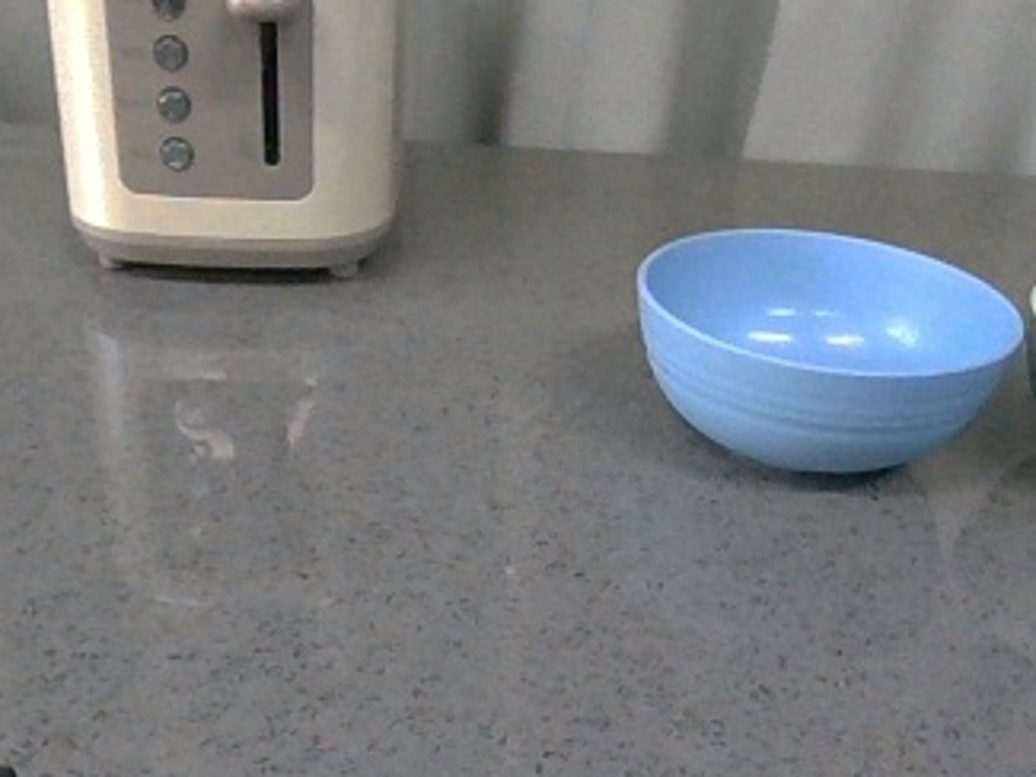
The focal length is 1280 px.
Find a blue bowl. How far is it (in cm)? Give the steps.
Pixel: (773, 374)
Edges: (647, 339), (1006, 365)
Size in pixels = sqrt((1006 - 647)^2 + (365 - 339)^2) = 360 px
Real size ≈ 11.4 cm
Depth = focal length * real size / size in pixels = 1280 * 11.4 / 360 = 40.5 cm
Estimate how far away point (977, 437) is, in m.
0.48
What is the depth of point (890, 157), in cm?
81.2
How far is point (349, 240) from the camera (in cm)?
57.4
